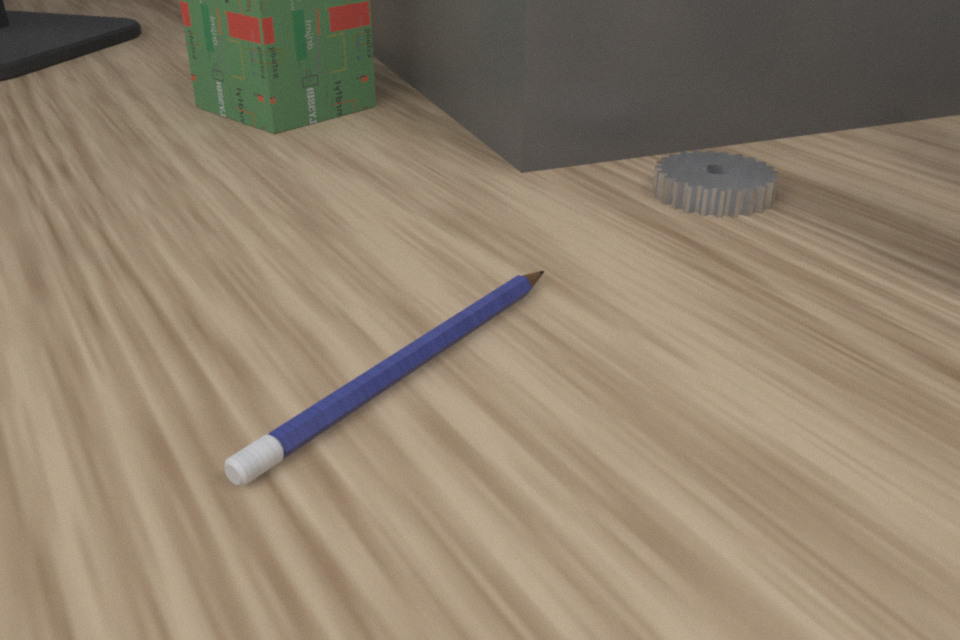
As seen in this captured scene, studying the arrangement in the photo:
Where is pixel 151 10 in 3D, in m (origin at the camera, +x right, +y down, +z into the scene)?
(-0.279, -0.263, 0.744)

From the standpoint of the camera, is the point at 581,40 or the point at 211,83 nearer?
the point at 581,40

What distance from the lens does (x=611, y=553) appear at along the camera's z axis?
18.7 centimetres

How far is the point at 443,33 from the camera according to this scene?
18.04 inches

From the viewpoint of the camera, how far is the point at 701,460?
21.5 centimetres

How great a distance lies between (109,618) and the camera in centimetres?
17.1

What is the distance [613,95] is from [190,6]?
0.738ft

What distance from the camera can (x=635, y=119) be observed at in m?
0.403

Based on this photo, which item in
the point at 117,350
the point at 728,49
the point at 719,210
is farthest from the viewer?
the point at 728,49

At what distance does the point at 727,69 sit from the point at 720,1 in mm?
32

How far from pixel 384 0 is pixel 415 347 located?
14.52 inches

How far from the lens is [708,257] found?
0.317 m

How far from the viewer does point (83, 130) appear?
0.447m

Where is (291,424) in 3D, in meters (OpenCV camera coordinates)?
(-0.046, 0.026, 0.215)

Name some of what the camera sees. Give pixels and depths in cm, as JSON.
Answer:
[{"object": "pencil", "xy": [372, 383], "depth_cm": 23.3}]

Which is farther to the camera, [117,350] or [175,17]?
[175,17]

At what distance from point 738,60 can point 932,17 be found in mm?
115

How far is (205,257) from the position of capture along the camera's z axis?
0.315 metres
